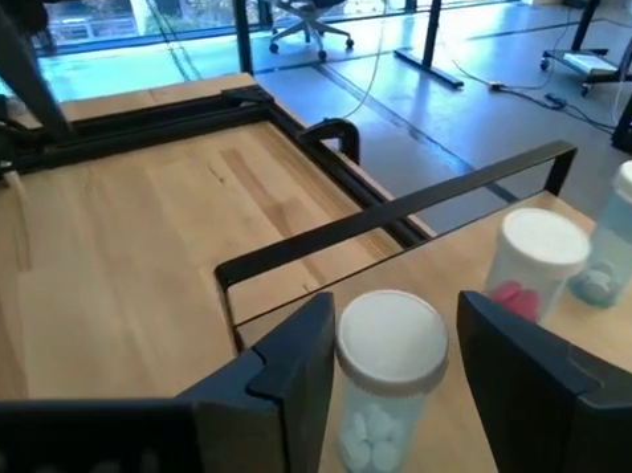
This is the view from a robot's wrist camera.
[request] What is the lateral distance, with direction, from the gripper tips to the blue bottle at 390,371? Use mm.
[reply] left by 5 millimeters
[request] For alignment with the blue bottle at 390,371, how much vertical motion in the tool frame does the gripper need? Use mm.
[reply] down by 4 millimeters
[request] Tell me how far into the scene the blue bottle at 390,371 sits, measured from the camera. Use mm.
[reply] 92 millimeters
